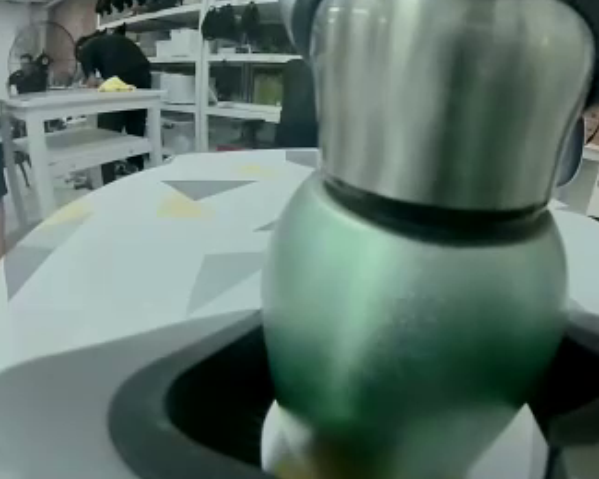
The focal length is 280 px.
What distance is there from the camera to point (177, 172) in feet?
1.221

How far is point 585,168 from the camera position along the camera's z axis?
1.109m

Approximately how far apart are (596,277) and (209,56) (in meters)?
2.550

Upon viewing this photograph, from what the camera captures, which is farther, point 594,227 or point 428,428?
point 594,227

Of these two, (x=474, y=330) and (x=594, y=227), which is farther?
(x=594, y=227)

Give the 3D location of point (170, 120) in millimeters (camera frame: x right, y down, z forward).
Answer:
(-1244, -1018, 2465)

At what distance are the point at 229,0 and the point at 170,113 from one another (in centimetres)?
115.6

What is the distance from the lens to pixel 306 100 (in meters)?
1.551

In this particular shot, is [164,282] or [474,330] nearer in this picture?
[474,330]

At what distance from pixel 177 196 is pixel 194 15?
2.568 m

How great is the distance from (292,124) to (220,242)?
155.1 cm

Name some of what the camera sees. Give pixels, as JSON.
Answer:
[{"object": "travel cup", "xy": [419, 325]}]

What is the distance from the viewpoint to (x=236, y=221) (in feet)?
0.853

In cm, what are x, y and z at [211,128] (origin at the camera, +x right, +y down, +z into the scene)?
(-83.7, -95.7, 245.1)

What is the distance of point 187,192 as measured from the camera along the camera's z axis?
0.313 m

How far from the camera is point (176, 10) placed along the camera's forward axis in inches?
75.88

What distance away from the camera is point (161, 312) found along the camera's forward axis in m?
0.169

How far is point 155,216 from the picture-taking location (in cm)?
26.6
